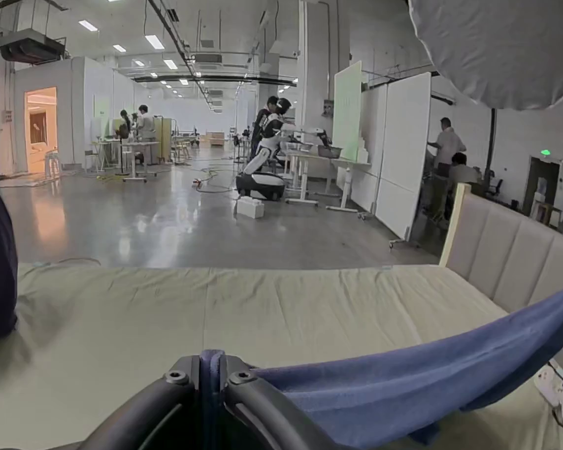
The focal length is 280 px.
Operator: Find the distance between the spot at (372, 38) and the camera. No need to be exact. Write numbers in words.
Robot: six hundred nine centimetres
Operator: Which is the more faraway one, the spot at (181, 92) or the spot at (269, 183)?
Robot: the spot at (181, 92)
Operator: For this image, determine the depth of the spot at (178, 160). No need to be exact. Write numbers in words.
Robot: six hundred thirty-four centimetres
